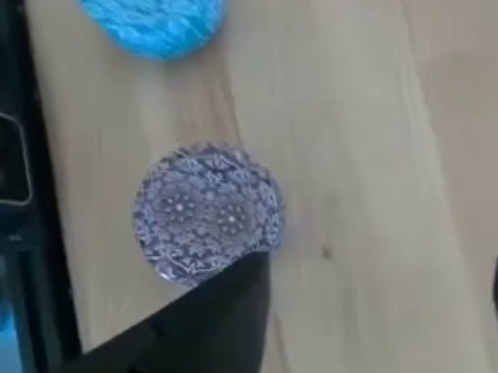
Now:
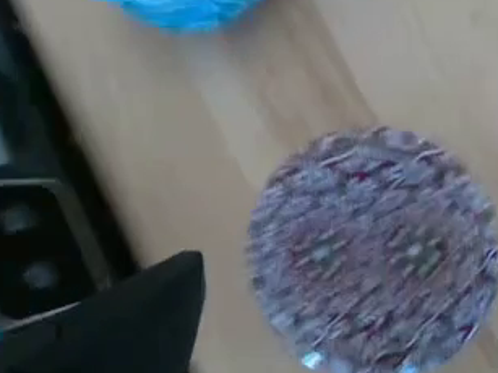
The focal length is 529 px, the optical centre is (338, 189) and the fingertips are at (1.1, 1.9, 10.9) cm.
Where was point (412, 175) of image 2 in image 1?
[243, 178]
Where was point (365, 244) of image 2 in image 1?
[207, 208]
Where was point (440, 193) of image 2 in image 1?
[254, 191]
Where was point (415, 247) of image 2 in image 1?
[233, 217]
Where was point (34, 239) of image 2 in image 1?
out of view
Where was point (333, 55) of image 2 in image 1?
[228, 98]
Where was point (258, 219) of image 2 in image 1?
[149, 179]
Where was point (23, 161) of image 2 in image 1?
out of view
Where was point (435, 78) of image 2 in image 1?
[284, 131]
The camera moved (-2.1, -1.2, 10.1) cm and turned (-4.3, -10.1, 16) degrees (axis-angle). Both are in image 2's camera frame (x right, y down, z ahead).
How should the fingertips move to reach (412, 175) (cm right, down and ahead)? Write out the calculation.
Same point in image 1: (243, 178)
Lens distortion: small
Without the rotation = (243, 178) rotated by (4.3, 10.1, -16) degrees = (331, 153)
Disparity in x = 331 - 412 = -81 px
Pixels from centre = 331 - 338 = -7 px
Depth = (focal length × move right - pixels from centre × move ahead) / disparity = (529 × (-2.1) - (-7) × 10.1) / (-81) = (-1110.9 - (-70.7)) / (-81) = -1040.2 / (-81) = 12.8 cm
Right of the camera = (x - centre x) × depth / focal length = (412 - 338) × 12.8 / 529 = 1.8 cm
Down from the camera = (y - centre y) × depth / focal length = (175 - 189) × 12.8 / 529 = -0.3 cm
From the fingertips = (right, down, depth) - fingertips = (1.8, -0.3, 12.8) - (1.1, 1.9, 10.9) = (0.7, -2.2, 1.9) cm
Between the fingers? no
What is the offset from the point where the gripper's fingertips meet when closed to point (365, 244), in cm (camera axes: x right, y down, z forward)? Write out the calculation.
Same point in image 1: (207, 208)
Lens distortion: small
Without the rotation = (207, 208) rotated by (4.3, 10.1, -16) degrees = (306, 190)
Disparity in x = 306 - 365 = -59 px
Pixels from centre = 306 - 338 = -32 px
Depth = (focal length × move right - pixels from centre × move ahead) / disparity = (529 × (-2.1) - (-32) × 10.1) / (-59) = (-1110.9 - (-323.2)) / (-59) = -787.7 / (-59) = 13.4 cm
Right of the camera = (x - centre x) × depth / focal length = (365 - 338) × 13.4 / 529 = 0.7 cm
Down from the camera = (y - centre y) × depth / focal length = (244 - 189) × 13.4 / 529 = 1.4 cm
From the fingertips = (right, down, depth) - fingertips = (0.7, 1.4, 13.4) - (1.1, 1.9, 10.9) = (-0.4, -0.5, 2.5) cm
Between the fingers? no
